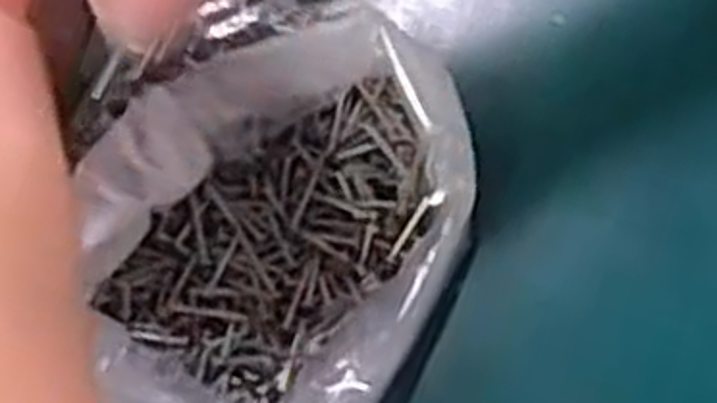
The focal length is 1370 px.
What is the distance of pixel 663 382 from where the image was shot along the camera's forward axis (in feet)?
1.132

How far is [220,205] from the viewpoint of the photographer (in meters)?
0.353

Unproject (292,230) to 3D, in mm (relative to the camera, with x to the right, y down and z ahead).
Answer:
(-17, 7, 351)

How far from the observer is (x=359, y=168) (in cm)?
35.1

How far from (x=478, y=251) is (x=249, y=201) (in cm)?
6.1

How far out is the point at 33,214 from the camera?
0.871 ft

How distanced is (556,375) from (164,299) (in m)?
0.101

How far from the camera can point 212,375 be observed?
0.336m

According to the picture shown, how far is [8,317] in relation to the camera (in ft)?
0.834

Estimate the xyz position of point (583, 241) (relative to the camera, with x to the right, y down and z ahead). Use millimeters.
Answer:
(59, 11, 359)

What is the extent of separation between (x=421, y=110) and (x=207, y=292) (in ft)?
0.232

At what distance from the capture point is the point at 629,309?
1.155ft

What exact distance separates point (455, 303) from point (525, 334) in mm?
19

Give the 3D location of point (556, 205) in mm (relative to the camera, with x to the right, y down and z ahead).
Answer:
(52, 1, 361)

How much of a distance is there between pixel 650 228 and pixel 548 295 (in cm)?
3.3

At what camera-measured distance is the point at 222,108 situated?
13.45 inches

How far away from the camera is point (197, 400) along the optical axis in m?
0.316

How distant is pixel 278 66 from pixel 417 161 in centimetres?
4.2
